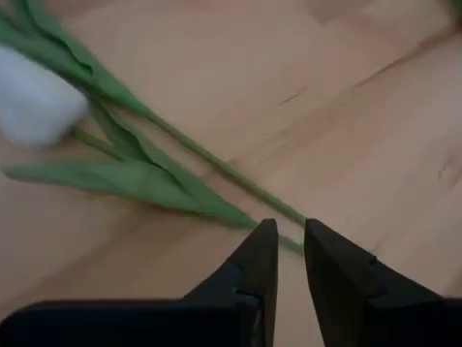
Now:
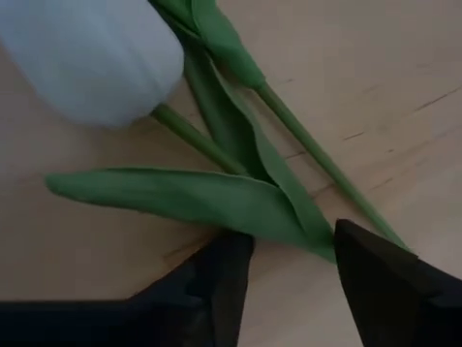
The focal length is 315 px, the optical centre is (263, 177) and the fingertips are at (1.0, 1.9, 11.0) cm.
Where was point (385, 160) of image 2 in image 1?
[259, 144]
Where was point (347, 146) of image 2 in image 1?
[222, 143]
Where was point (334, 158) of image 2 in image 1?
[212, 151]
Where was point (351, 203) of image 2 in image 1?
[236, 182]
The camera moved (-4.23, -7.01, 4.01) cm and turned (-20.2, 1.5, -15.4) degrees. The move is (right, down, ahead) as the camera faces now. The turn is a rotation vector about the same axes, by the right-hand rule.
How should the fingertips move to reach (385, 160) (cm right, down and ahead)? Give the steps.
Same point in image 1: (259, 144)
Lens distortion: small
With the camera's turn undone = (259, 144) rotated by (20.2, -1.5, 15.4) degrees = (276, 23)
Shift in y = 23 - 160 = -137 px
Pixels from centre = 23 - 177 = -154 px
Depth = (focal length * move down - pixels from centre * move ahead) / shift = (315 * (-7.01) - (-154) * 4.01) / (-137) = (-2208.15 - (-617.54)) / (-137) = -1590.61 / (-137) = 11.6 cm
Right of the camera = (x - centre x) * depth / focal length = (385 - 263) * 11.6 / 315 = 4.5 cm
Down from the camera = (y - centre y) * depth / focal length = (160 - 177) * 11.6 / 315 = -0.6 cm
Offset = (right, down, depth) - fingertips = (4.5, -0.6, 11.6) - (1.0, 1.9, 11.0) = (3.5, -2.5, 0.6) cm
Is that point where the fingertips would close? no
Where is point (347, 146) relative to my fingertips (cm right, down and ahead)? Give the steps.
Same point in image 1: (222, 143)
Lens distortion: small
With the camera's turn undone = (222, 143) rotated by (20.2, -1.5, 15.4) degrees = (236, 9)
Shift in y = 9 - 146 = -137 px
Pixels from centre = 9 - 177 = -168 px
Depth = (focal length * move down - pixels from centre * move ahead) / shift = (315 * (-7.01) - (-168) * 4.01) / (-137) = (-2208.15 - (-673.68)) / (-137) = -1534.47 / (-137) = 11.2 cm
Right of the camera = (x - centre x) * depth / focal length = (347 - 263) * 11.2 / 315 = 3.0 cm
Down from the camera = (y - centre y) * depth / focal length = (146 - 177) * 11.2 / 315 = -1.1 cm
Offset = (right, down, depth) - fingertips = (3.0, -1.1, 11.2) - (1.0, 1.9, 11.0) = (2.0, -3.0, 0.2) cm
Is that point where the fingertips would close? no
